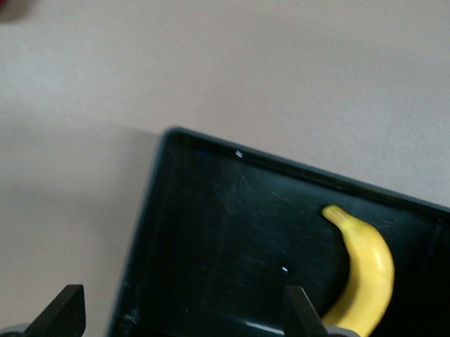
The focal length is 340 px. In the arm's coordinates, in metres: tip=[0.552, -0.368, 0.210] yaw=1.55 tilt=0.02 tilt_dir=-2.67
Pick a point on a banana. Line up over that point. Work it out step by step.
Banana: at (358, 310)
Going straight down, the gripper lands at: (198, 219)
Error right in the image ~ 0.162 m
Error up in the image ~ -0.088 m
Image right, in the arm's axes = (cos(yaw), sin(yaw)) = (cos(1.55), sin(1.55)) = (0.021, 1.000)
Image up, in the arm's axes = (-sin(yaw), cos(yaw)) = (-1.000, 0.021)
Move = error right * image right + error up * image up = 0.162 * (0.021, 1.000) + (-0.088) * (-1.000, 0.021) = (0.091, 0.160) m
Target = tip + move = (0.552, -0.368) + (0.091, 0.160) = (0.643, -0.208) m
Length of the move = sqrt(0.091**2 + 0.160**2) = 0.184 m
Lined up already (within 0.02 m)? 0.184 >= 0.02, so no
